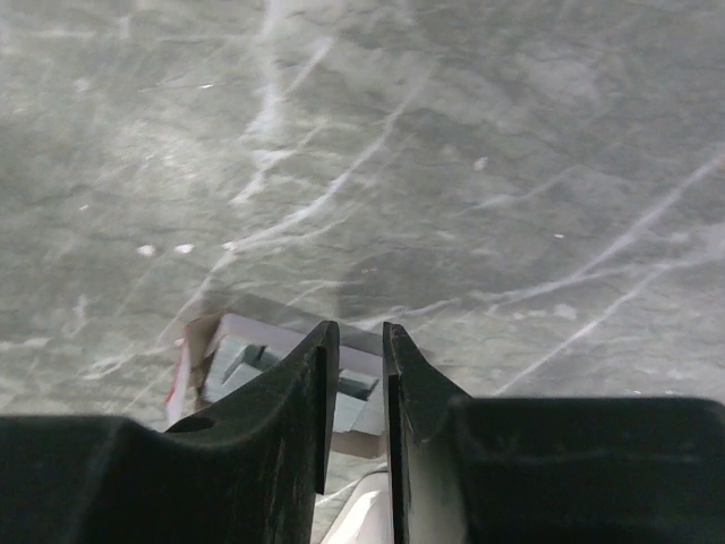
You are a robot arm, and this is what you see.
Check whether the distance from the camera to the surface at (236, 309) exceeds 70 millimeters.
Yes
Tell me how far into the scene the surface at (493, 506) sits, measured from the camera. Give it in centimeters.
About 3.1 centimeters.
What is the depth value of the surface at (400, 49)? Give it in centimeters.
Approximately 11.4 centimeters.
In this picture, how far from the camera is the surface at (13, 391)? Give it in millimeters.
Around 176 millimeters.
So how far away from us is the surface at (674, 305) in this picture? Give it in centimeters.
16.0 centimeters, roughly.
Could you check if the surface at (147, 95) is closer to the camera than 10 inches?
Yes
